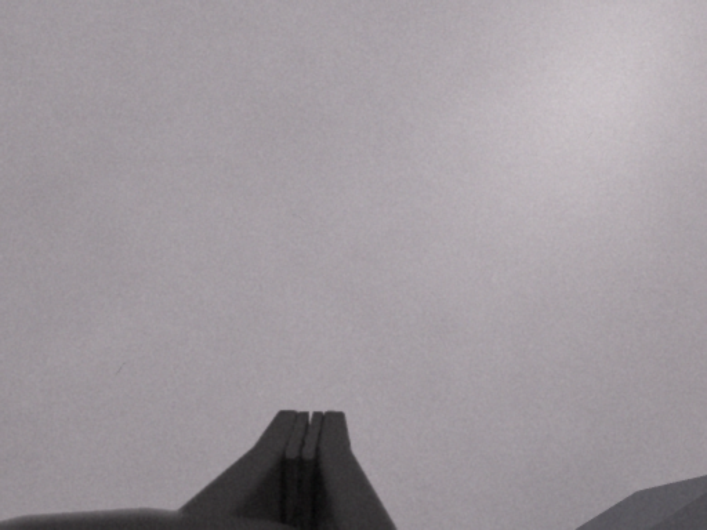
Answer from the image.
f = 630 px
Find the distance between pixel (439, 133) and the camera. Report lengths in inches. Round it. 9 in
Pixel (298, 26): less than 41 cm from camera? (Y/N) Y
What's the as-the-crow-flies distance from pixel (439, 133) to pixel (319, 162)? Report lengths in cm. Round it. 5 cm
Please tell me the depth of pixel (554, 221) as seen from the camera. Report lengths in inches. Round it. 9 in
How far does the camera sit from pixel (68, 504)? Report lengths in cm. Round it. 17 cm
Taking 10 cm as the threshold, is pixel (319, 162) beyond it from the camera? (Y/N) Y
